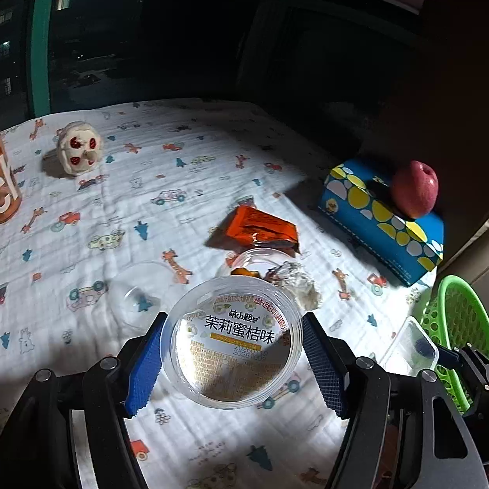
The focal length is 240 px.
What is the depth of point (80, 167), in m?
0.312
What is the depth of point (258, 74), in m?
0.629
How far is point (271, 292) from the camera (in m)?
0.110
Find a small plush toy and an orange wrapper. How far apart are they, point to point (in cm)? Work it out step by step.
Small plush toy: pixel (79, 154), depth ≈ 29.0 cm
Orange wrapper: pixel (253, 226), depth ≈ 29.6 cm
Gap across the image ≈ 28.7 cm
Depth gap = 29.6 - 29.0 = 0.6 cm
Total distance = √(gap across the image² + depth gap²) = √(28.7² + 0.6²) = 28.7 cm
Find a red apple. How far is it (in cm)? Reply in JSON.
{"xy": [413, 182], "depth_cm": 25.7}
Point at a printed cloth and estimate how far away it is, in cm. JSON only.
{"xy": [101, 224], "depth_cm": 27.7}
